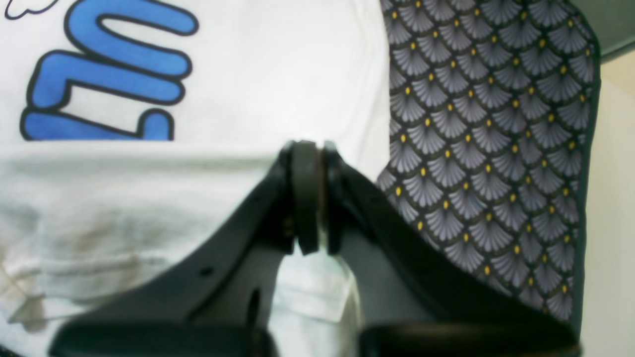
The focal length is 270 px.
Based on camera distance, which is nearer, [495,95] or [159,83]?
[159,83]

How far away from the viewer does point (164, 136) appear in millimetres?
157

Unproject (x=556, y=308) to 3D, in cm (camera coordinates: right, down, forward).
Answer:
(18.8, 10.2, 21.1)

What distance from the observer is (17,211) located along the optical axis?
0.399ft

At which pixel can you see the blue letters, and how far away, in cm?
(109, 69), 15.4 cm

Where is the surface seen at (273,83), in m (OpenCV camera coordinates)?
(-0.030, -0.064, 0.180)

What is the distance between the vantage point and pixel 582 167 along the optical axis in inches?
9.40

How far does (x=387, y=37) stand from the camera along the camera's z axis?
20.8 cm

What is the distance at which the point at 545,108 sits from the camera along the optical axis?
23.7 centimetres

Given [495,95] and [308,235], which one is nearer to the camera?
[308,235]

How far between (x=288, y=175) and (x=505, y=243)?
0.194m

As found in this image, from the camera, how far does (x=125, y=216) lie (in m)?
0.132

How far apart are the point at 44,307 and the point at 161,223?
0.062 meters

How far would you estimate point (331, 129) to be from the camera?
0.184m

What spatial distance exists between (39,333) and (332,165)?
15.4 cm

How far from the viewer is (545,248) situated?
8.53 inches

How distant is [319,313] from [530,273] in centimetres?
17.4

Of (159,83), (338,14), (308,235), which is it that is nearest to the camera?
(308,235)
